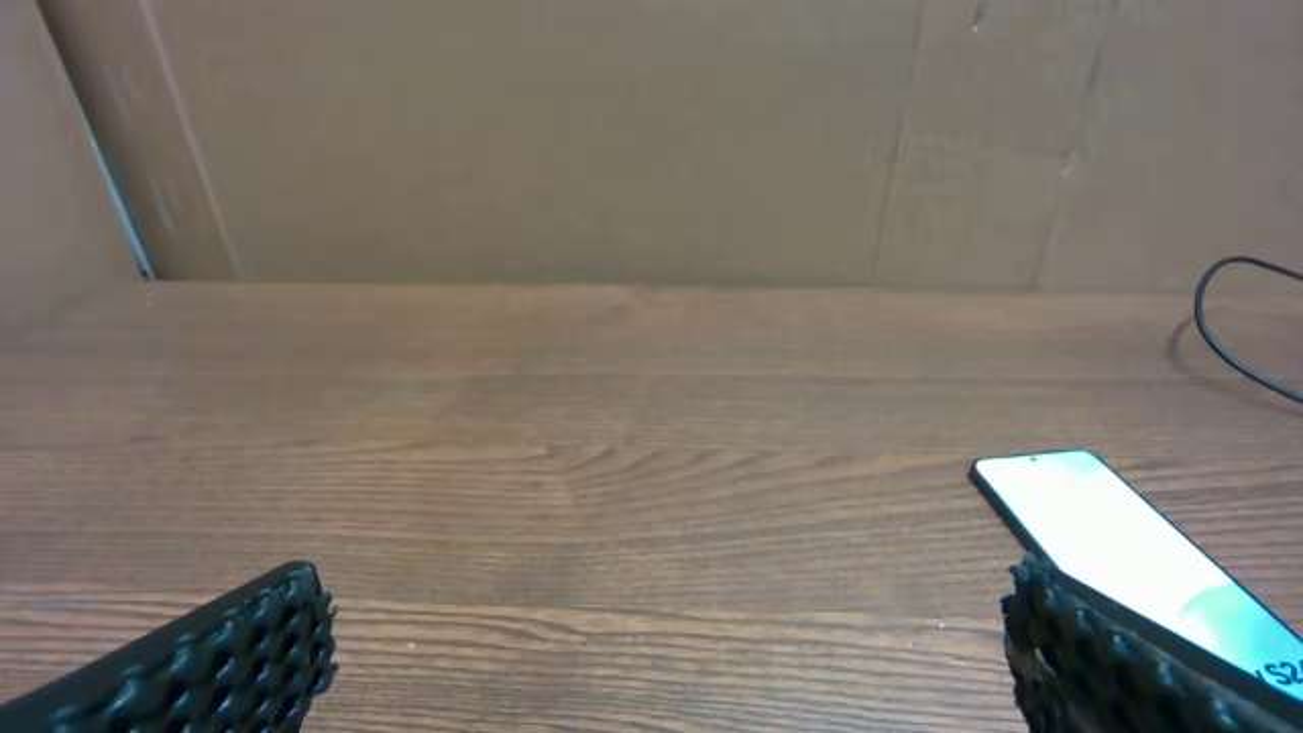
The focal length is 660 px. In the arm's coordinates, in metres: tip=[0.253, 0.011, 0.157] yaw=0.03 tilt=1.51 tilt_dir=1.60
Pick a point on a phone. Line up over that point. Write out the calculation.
Phone: pixel (1141, 571)
Where the gripper would land: below the picture
Offset right in the picture: about 0.227 m
Offset up in the picture: about 0.153 m
Picture right, in the arm's axes = (cos(yaw), sin(yaw)) = (cos(0.03), sin(0.03)) = (1.000, 0.030)
Picture up, in the arm's axes = (-sin(yaw), cos(yaw)) = (-0.030, 1.000)
Move = offset right * picture right + offset up * picture up = 0.227 * (1.000, 0.030) + 0.153 * (-0.030, 1.000) = (0.222, 0.160) m
New position = tip + move = (0.253, 0.011) + (0.222, 0.160) = (0.475, 0.171) m
Length of the move = sqrt(0.222^2 + 0.160^2) = 0.274 m
Lined up already (within 0.02 m)? 0.274 >= 0.02, so no
